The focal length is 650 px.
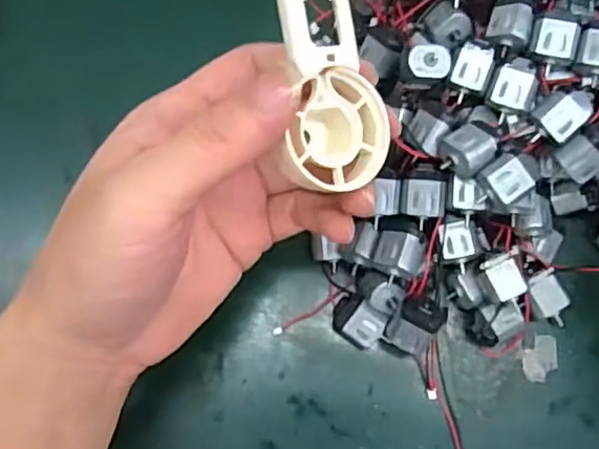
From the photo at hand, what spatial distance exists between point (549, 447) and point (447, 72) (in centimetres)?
17.9

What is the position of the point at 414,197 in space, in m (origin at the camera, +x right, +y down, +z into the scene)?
(0.051, -0.012, 0.283)

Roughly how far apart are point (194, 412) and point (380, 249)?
4.62 inches

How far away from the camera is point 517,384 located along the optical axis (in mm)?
313

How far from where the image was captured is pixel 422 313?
0.284m

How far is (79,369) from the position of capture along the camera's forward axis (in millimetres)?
224

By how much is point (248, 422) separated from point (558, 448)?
14.4 cm

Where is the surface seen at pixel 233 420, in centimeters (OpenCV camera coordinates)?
(-3.0, 9.0, 31.4)

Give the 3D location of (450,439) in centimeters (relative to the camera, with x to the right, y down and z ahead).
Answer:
(7.0, 9.8, 30.7)

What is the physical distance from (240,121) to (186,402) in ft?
0.576

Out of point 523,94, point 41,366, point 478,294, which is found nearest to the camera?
point 41,366

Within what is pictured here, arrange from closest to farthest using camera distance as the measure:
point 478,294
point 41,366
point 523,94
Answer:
1. point 41,366
2. point 523,94
3. point 478,294

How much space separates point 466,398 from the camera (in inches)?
12.28

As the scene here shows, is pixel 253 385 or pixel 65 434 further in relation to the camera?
pixel 253 385

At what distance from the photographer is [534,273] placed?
0.308 metres

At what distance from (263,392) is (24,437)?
11.7 centimetres

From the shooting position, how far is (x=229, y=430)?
1.027 ft

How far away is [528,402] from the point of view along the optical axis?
31.2cm

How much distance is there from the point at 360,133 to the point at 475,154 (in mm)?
70

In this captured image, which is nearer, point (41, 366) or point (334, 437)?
point (41, 366)

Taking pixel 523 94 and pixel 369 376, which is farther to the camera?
pixel 369 376

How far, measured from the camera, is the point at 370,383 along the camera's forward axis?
0.314 metres

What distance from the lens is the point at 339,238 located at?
0.228 meters
